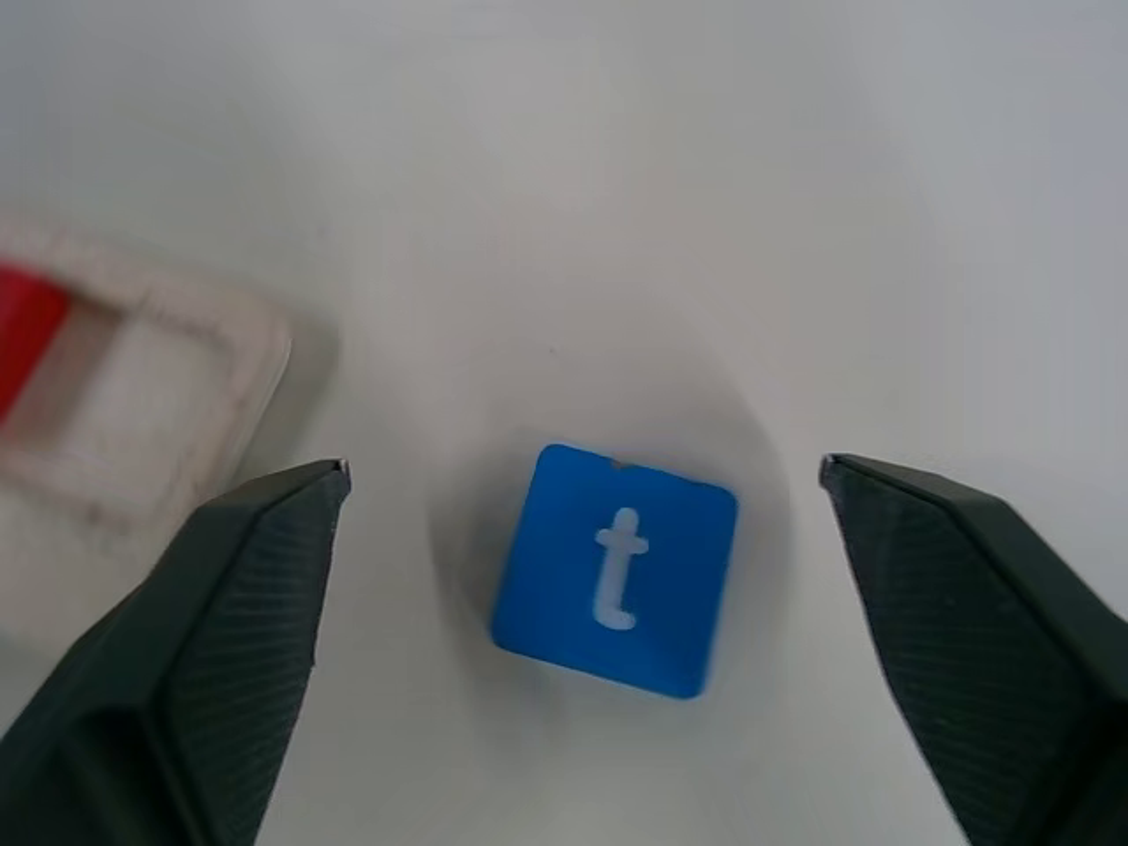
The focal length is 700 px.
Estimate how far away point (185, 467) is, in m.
0.124
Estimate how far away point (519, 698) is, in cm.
11.8
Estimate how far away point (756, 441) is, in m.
0.132
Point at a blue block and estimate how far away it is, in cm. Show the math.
Location: (612, 586)
Endpoints: (513, 541), (720, 598)
Apparent size = sqrt((720 - 513)^2 + (598 - 541)^2) = 215 px
Actual size: about 3.5 cm
Depth = focal length * actual size / apparent size = 700 * 3.5 / 215 = 11.4 cm
